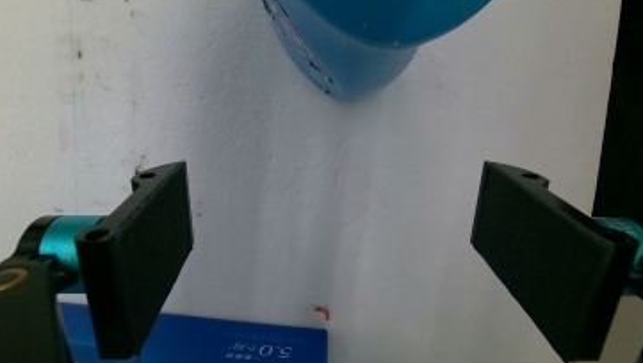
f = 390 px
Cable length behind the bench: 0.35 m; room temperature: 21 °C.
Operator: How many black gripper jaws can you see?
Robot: Two
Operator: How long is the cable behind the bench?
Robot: 0.35 m
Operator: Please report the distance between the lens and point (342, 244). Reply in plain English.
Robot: Point (342, 244) appears at a camera distance of 227 millimeters.
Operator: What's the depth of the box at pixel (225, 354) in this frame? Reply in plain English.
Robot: The distance from the camera to the box at pixel (225, 354) is 198 millimeters.
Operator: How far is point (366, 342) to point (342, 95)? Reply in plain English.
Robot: The distance of point (366, 342) from point (342, 95) is about 146 millimeters.
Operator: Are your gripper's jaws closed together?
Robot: No
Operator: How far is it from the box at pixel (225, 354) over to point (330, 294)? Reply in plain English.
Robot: The distance separating the box at pixel (225, 354) and point (330, 294) is roughly 68 millimeters.
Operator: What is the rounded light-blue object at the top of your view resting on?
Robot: A white surface
